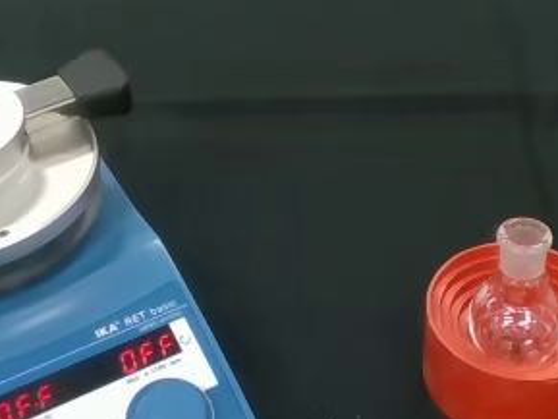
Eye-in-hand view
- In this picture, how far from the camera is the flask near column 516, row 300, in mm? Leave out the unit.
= 587
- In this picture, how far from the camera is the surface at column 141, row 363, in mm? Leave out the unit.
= 581
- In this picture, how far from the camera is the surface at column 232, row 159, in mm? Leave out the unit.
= 758
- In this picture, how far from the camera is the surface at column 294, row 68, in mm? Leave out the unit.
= 828
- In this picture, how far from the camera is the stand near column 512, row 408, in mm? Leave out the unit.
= 578
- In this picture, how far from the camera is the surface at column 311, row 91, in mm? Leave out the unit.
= 807
